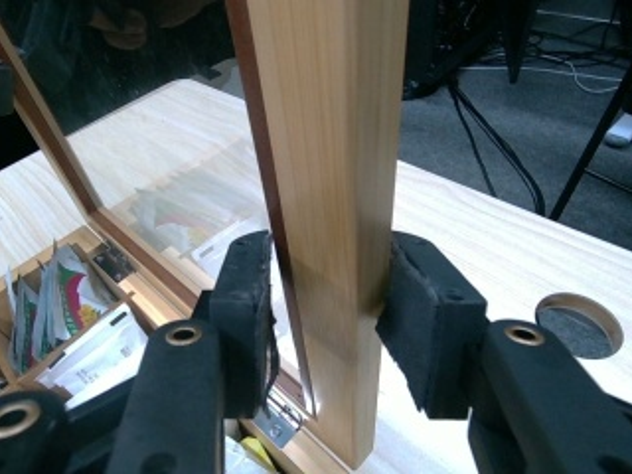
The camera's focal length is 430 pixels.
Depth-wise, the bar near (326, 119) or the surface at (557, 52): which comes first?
bar near (326, 119)

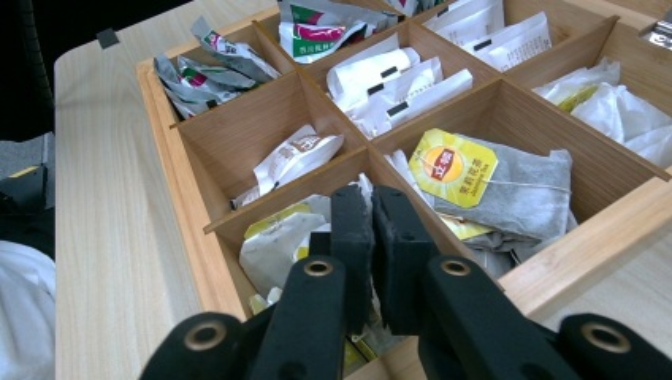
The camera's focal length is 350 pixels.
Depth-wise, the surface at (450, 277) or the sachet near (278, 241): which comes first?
surface at (450, 277)

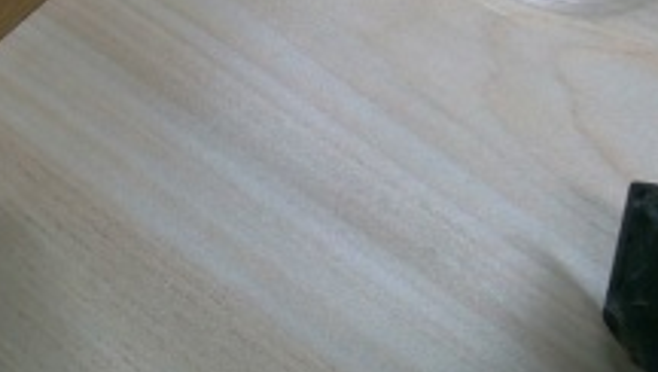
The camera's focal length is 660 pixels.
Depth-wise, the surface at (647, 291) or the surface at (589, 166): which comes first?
surface at (647, 291)

